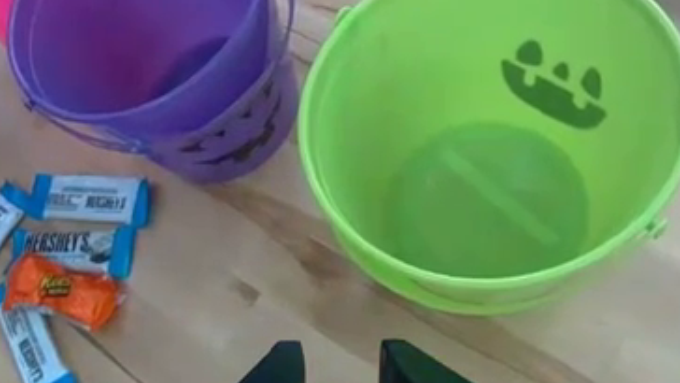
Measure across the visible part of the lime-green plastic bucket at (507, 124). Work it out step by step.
Physical span ≈ 14.3 cm
Edge pixels: (329, 222), (671, 21)
Span in pixels = sqrt((671 - 329)^2 + (222 - 21)^2) = 397 px
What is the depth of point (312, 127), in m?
0.256
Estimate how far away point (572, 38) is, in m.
0.263
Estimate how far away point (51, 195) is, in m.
0.419
